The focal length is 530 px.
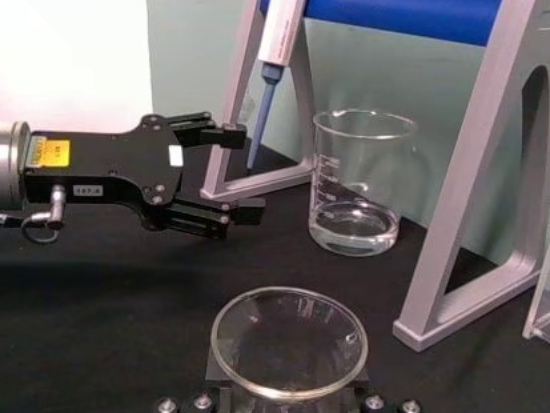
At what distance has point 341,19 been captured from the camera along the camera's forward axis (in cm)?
43.5

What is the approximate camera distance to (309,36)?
636mm

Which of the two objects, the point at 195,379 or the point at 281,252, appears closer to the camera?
the point at 195,379

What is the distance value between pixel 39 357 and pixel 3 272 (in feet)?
0.411

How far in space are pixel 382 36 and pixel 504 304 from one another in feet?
0.957

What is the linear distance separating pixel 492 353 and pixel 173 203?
9.66 inches

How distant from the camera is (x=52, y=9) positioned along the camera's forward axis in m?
0.927

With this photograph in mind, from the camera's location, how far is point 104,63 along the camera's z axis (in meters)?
1.015

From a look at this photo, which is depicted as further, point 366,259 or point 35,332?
point 366,259

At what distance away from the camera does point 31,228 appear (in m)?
0.319

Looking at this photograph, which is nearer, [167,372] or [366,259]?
[167,372]

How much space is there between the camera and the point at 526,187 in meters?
0.416

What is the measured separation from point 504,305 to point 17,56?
896 millimetres

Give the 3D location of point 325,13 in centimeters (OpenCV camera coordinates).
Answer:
(4.3, -16.6, 44.8)

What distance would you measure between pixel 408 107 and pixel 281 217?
17.4 centimetres

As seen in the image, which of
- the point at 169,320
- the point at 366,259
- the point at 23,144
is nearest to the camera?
the point at 23,144

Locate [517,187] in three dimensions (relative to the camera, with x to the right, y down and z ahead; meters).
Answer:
(0.211, -0.017, 0.461)

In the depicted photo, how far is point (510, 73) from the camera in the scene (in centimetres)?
31.9

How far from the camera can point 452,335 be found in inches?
15.37

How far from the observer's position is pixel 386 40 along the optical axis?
54.3 centimetres

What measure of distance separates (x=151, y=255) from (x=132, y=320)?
9.4cm

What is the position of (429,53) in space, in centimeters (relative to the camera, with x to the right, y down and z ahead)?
(14.9, -14.7, 50.6)

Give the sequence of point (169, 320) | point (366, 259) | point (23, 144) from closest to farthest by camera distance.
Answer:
point (23, 144) < point (169, 320) < point (366, 259)
